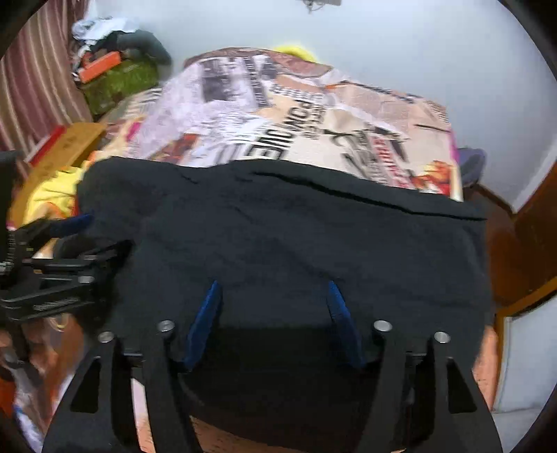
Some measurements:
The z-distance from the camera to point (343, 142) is 13.6 inches.
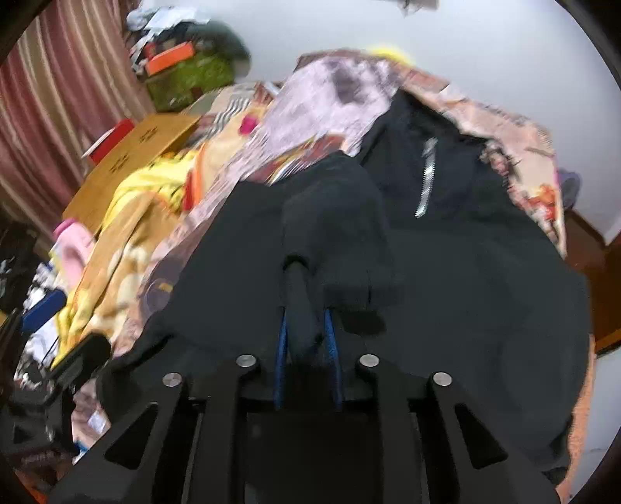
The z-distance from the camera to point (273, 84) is 28.6 inches.
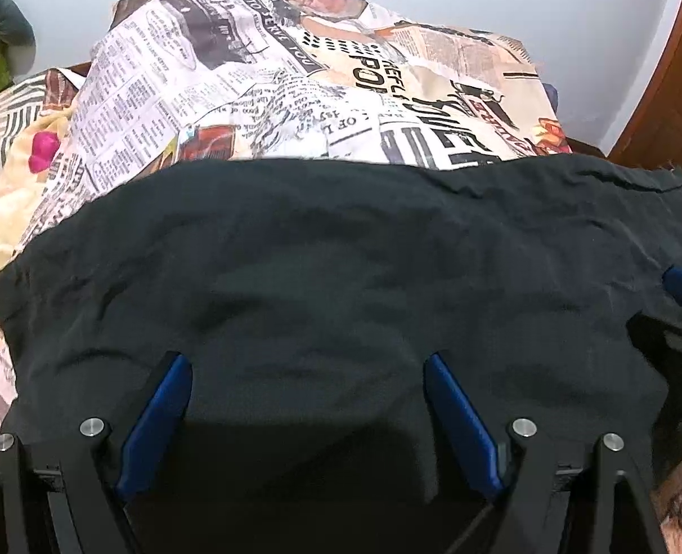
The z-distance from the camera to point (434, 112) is 10.3 inches.
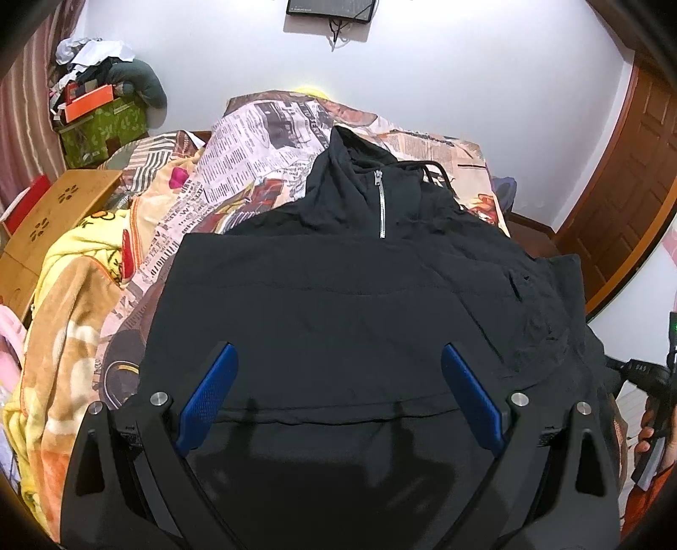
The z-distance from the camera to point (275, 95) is 20.7 inches.
